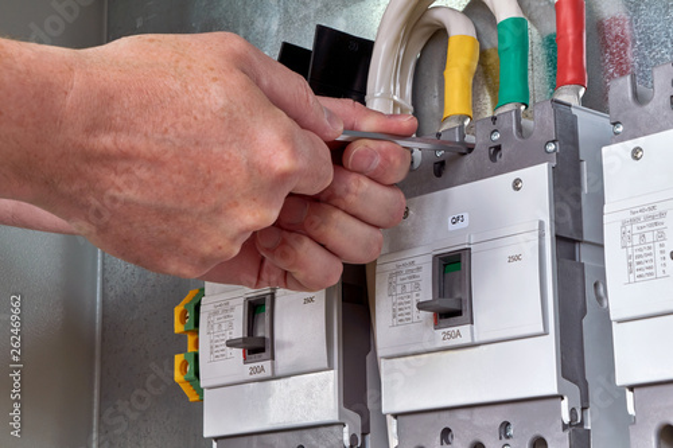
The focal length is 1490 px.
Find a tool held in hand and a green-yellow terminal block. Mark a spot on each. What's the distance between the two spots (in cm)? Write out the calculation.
Tool held in hand: pixel (409, 141), depth ~ 67.2 cm
Green-yellow terminal block: pixel (193, 345), depth ~ 83.2 cm
Offset in the image plane ~ 15.4 cm
Depth offset = 83.2 - 67.2 = 16.0 cm
Total distance = sqrt(offset in the image plane**2 + depth offset**2) = sqrt(15.4**2 + 16.0**2) = 22.2 cm
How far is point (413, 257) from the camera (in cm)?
68.8
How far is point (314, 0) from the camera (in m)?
0.883
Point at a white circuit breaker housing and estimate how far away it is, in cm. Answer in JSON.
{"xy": [502, 292], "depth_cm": 64.7}
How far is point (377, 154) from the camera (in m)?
0.664
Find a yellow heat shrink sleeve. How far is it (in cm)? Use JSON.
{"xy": [459, 76], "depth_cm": 74.4}
